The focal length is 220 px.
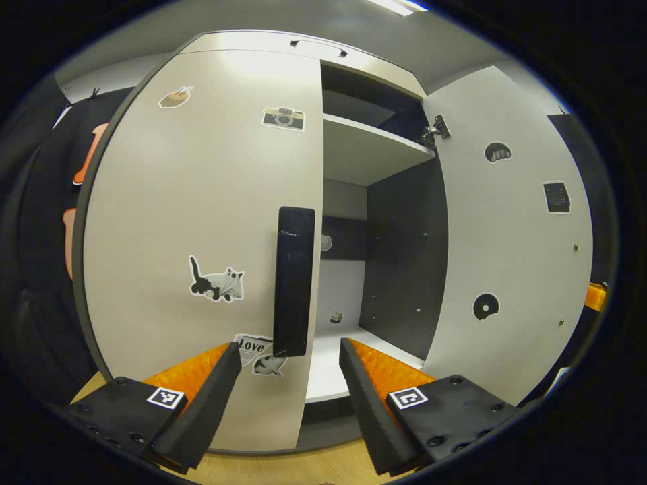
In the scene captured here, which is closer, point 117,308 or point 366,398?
point 366,398

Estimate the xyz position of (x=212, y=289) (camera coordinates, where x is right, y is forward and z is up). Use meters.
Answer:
(-0.099, 0.172, -0.049)

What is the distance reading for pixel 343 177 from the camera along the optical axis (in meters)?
0.531

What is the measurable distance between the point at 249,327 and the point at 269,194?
0.146 m

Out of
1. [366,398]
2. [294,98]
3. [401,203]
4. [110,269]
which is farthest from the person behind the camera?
[401,203]

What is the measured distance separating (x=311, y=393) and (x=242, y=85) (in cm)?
47.4

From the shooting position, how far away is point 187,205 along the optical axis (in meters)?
0.165

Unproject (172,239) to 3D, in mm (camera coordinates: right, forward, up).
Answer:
(-135, 160, 4)

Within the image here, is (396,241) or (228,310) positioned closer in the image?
(228,310)

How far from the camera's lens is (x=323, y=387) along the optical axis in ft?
0.828

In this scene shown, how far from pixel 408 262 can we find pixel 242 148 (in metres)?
0.390

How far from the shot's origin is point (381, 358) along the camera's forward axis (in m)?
0.115

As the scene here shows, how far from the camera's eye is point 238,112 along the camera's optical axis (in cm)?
18.5

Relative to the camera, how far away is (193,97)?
164 millimetres

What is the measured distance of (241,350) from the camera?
178 millimetres

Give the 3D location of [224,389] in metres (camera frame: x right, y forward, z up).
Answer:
(-0.053, 0.089, -0.099)

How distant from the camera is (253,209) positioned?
7.41 inches

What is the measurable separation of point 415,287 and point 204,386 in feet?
1.346

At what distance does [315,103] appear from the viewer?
0.721 ft

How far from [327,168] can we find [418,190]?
21.1 cm

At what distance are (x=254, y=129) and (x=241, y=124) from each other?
0.017m

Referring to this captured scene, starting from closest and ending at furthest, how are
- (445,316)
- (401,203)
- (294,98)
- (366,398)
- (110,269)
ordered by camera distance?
(366,398), (110,269), (294,98), (445,316), (401,203)

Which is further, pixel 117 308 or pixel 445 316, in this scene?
pixel 445 316
